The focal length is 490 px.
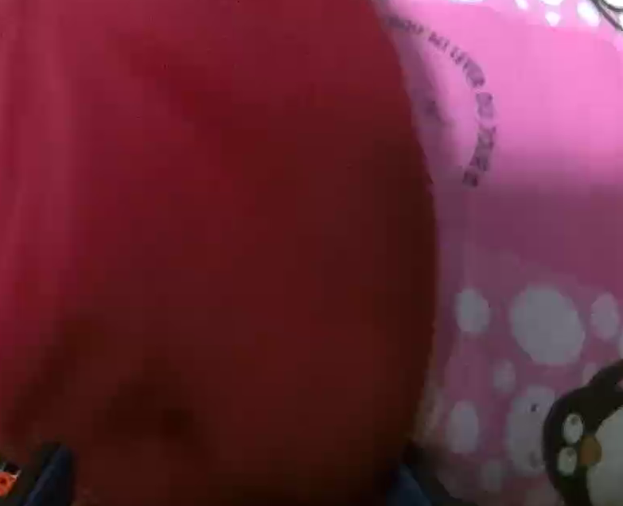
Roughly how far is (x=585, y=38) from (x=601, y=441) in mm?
107

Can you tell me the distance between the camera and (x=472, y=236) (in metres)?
0.11

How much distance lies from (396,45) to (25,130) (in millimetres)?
122

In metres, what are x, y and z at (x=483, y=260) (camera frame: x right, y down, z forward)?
(0.041, 0.001, 0.111)

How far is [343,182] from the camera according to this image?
0.11 meters

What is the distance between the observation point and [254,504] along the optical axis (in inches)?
4.33

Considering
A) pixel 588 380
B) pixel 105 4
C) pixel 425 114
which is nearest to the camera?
pixel 588 380

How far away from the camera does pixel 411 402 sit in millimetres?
109

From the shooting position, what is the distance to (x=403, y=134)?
114mm

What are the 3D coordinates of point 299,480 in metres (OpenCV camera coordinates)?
(-0.002, 0.053, 0.106)

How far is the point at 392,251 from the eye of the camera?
11.1 centimetres

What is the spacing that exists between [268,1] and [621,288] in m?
0.12

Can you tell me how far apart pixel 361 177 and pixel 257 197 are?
0.082ft

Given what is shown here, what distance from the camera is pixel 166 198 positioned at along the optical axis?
118 mm

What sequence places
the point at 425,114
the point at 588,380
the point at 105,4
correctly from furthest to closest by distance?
the point at 105,4 > the point at 425,114 > the point at 588,380

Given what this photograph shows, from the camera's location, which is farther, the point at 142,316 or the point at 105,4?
the point at 105,4

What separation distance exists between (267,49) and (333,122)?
29mm

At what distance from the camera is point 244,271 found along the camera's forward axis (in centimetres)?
11.2

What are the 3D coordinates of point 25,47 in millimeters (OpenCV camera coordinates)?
(-109, -88, 160)

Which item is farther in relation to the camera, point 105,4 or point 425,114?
point 105,4

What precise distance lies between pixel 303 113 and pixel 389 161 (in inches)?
0.93

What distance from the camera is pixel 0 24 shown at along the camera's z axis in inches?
7.12
